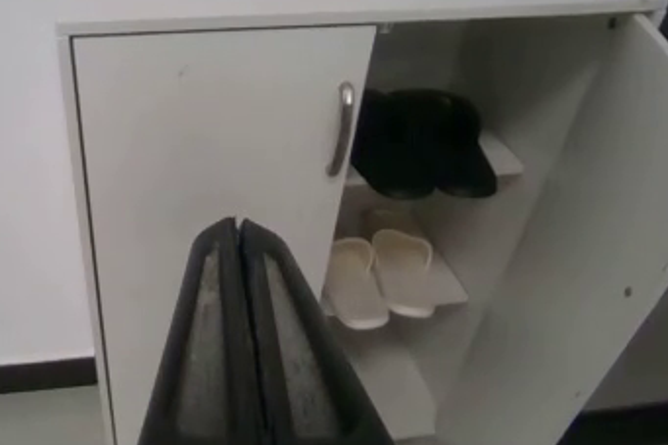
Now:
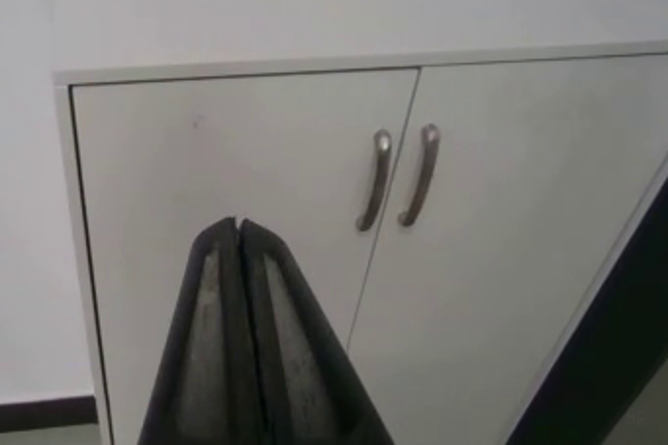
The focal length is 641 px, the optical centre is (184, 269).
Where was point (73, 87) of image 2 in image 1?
[74, 38]
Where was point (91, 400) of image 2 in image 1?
[91, 363]
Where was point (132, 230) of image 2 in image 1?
[126, 171]
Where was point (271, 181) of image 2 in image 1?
[249, 128]
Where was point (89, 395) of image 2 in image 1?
[90, 356]
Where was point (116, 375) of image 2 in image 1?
[112, 312]
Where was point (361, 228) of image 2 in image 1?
[330, 174]
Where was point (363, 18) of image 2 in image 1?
out of view
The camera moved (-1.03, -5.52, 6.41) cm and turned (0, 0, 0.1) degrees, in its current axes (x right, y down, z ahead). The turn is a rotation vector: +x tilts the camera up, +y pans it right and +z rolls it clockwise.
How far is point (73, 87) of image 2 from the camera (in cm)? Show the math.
Same point in image 1: (74, 38)
Lens distortion: small
With the camera's turn undone = (74, 38) rotated by (0, 0, -0.1) degrees = (74, 38)
Parallax in y = 38 - 87 = -49 px
Pixels from centre = 38 - 269 = -231 px
Depth = (focal length * move down - pixels from centre * move ahead) / parallax = (641 * (-5.52) - (-231) * 6.41) / (-49) = (-3538.32 - (-1480.71)) / (-49) = -2057.61 / (-49) = 42.0 cm
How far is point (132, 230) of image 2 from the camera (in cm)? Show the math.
Same point in image 1: (126, 171)
Lens distortion: small
With the camera's turn undone = (126, 171) rotated by (0, 0, -0.1) degrees = (126, 171)
Parallax in y = 171 - 230 = -59 px
Pixels from centre = 171 - 269 = -98 px
Depth = (focal length * move down - pixels from centre * move ahead) / parallax = (641 * (-5.52) - (-98) * 6.41) / (-59) = (-3538.32 - (-628.18)) / (-59) = -2910.14 / (-59) = 49.3 cm
